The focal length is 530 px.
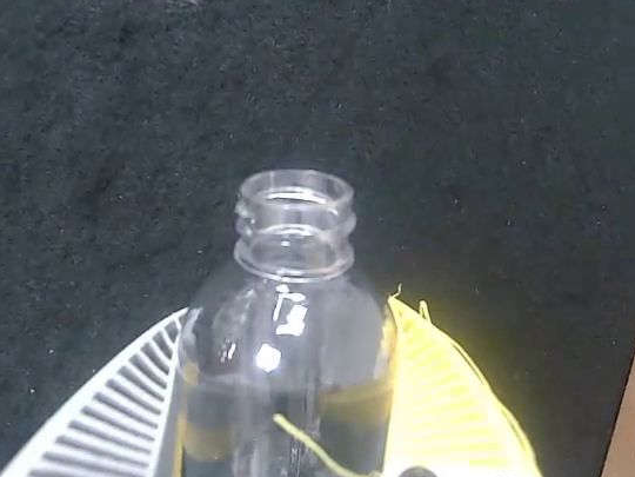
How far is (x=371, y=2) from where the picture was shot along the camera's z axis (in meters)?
0.24

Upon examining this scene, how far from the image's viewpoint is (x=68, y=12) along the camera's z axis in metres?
0.20

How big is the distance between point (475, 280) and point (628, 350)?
67mm

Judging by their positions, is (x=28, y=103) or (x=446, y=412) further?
(x=28, y=103)

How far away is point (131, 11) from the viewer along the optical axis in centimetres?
21.0

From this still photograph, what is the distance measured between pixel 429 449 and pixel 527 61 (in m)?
0.22

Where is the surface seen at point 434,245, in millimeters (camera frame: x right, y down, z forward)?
(46, 3, 213)

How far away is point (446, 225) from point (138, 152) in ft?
0.40

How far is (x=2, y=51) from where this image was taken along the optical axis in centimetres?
19.2

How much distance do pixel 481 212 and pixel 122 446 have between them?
17.4 centimetres

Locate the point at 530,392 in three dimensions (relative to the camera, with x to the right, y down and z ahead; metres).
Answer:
(0.079, 0.057, 0.203)

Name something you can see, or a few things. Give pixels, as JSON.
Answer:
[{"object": "open bottle", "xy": [287, 359]}]

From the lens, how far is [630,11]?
0.28 m

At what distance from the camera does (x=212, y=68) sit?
21.1cm

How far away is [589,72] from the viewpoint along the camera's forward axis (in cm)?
26.1

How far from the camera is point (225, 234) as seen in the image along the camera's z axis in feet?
0.63

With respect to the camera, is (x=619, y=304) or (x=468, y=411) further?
(x=619, y=304)
